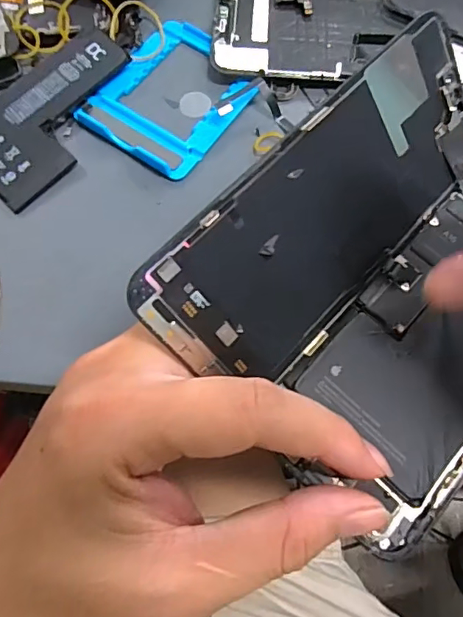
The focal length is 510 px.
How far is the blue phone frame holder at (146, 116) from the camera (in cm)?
27.0
